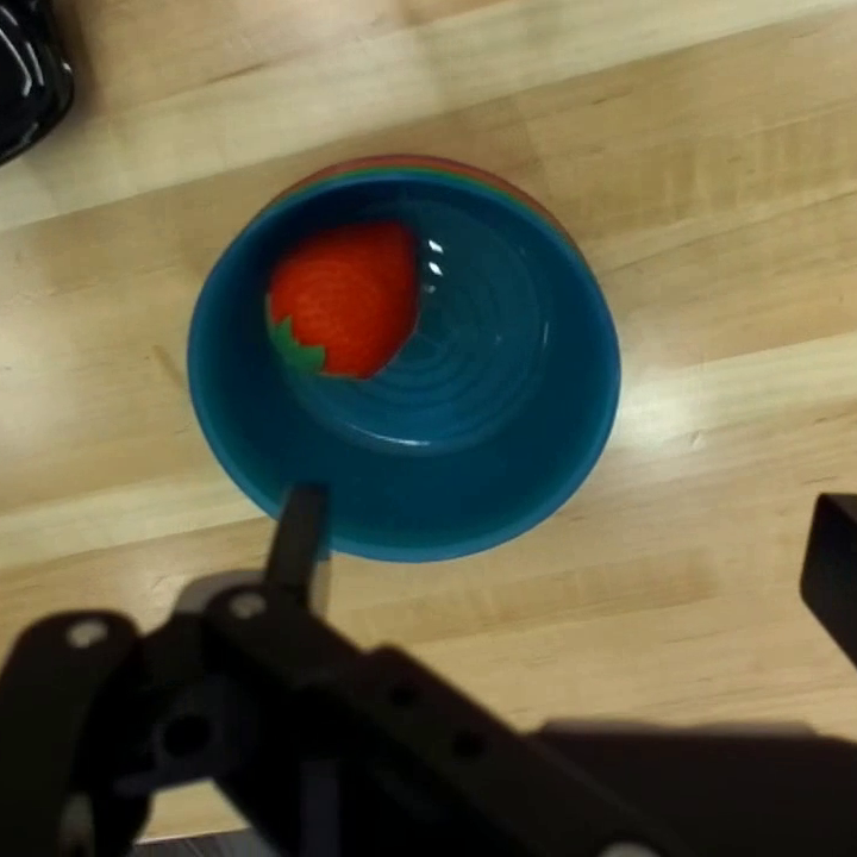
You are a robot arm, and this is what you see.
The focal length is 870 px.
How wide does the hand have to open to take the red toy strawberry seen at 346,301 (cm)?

about 4.7 centimetres

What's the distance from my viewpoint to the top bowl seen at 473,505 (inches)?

about 11.3 inches

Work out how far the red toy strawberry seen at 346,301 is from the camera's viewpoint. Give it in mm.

about 248 millimetres

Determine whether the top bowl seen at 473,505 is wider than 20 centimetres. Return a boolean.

false

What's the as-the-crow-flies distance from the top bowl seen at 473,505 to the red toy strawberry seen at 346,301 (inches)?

about 3.2 inches

